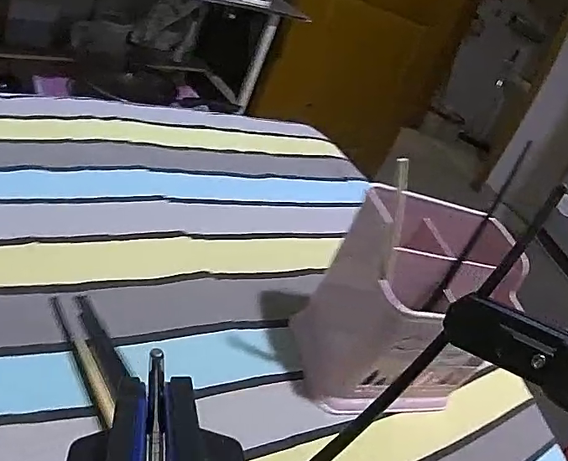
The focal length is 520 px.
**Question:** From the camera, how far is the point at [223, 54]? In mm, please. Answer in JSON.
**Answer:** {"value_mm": 1677}

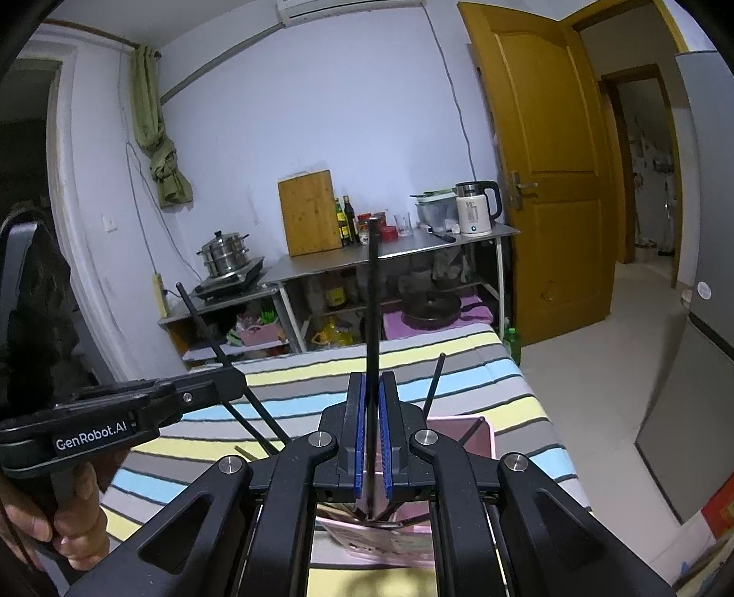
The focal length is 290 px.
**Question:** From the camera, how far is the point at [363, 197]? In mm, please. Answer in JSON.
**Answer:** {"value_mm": 1557}

